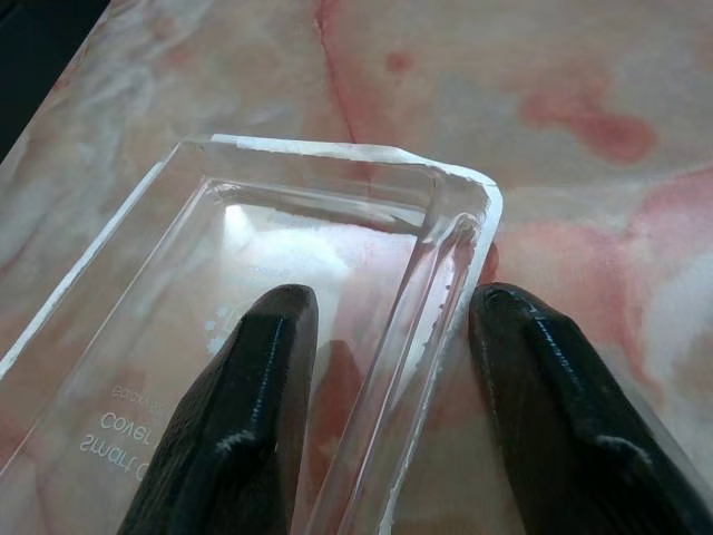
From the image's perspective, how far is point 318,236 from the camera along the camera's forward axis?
141mm

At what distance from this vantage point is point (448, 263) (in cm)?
12.6

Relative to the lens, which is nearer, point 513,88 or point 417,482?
point 417,482

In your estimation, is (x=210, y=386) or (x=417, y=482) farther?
(x=417, y=482)

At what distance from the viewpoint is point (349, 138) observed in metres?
0.16

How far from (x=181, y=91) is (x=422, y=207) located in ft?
0.44

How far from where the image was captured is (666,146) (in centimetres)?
12.4

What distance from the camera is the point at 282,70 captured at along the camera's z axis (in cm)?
19.3

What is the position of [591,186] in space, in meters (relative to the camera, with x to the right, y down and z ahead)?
(0.062, -0.021, 0.123)

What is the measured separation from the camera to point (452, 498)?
88mm

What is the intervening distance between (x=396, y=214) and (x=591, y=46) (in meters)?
0.09

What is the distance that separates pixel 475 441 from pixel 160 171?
0.493 feet

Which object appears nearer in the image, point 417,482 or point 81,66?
point 417,482

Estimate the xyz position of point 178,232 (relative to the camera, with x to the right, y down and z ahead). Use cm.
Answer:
(-6.3, -1.1, 15.7)

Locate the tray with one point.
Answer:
(277, 222)

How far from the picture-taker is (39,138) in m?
0.21

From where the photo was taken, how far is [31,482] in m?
0.11

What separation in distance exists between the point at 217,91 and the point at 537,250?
0.499 feet
